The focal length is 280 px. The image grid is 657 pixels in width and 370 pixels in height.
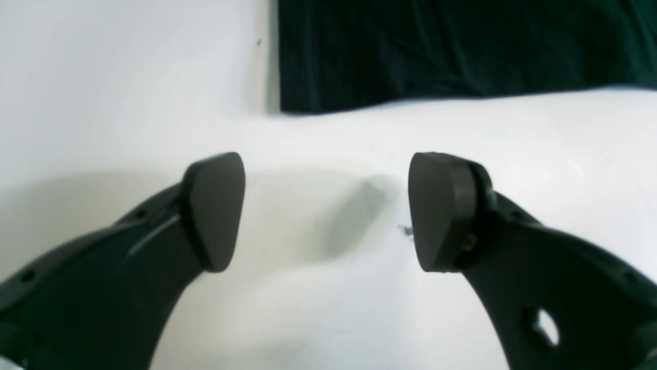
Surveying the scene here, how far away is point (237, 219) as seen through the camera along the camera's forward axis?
10.1 centimetres

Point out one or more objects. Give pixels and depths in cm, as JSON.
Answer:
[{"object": "T-shirt", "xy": [452, 52], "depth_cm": 13.9}]

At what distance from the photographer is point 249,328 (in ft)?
0.383

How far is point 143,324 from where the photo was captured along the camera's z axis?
0.209ft

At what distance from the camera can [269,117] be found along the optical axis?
139 millimetres

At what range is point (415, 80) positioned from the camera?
0.136 metres

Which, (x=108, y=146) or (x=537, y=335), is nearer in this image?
(x=537, y=335)

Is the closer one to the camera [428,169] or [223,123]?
[428,169]

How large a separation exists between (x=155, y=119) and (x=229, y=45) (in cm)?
5.5

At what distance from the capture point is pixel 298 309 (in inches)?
4.61

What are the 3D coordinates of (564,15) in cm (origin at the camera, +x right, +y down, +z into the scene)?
(11.8, -8.9, 14.1)

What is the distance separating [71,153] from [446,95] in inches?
7.57

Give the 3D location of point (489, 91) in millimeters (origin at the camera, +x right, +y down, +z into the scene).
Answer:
(75, -47, 134)

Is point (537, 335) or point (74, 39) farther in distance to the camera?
point (74, 39)

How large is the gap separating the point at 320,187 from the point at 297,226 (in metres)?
0.021

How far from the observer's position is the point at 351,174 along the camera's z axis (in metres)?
0.129

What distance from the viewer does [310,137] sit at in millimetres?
135

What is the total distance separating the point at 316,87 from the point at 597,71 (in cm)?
13.8
